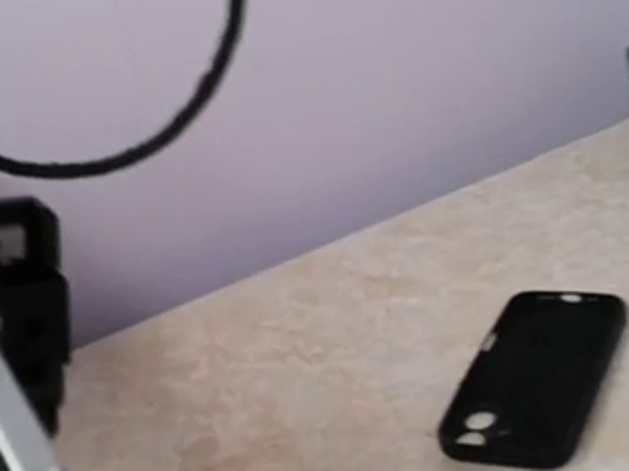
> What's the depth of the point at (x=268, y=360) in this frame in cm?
67.0
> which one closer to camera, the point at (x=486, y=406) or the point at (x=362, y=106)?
point at (x=486, y=406)
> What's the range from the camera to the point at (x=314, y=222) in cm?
83.7
